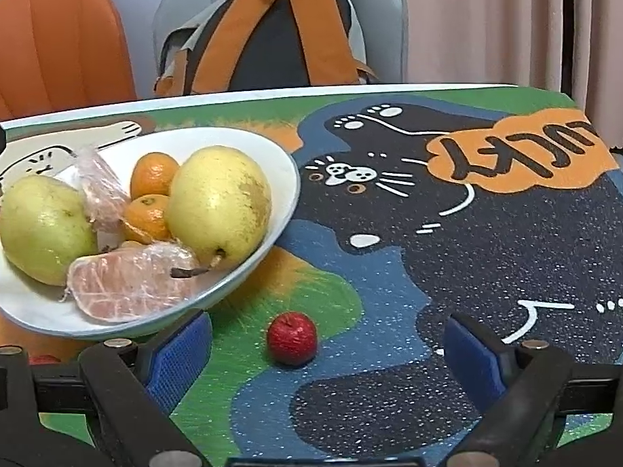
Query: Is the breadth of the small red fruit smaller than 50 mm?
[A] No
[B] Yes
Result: [B]
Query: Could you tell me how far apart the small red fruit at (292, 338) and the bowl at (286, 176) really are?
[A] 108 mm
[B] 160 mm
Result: [A]
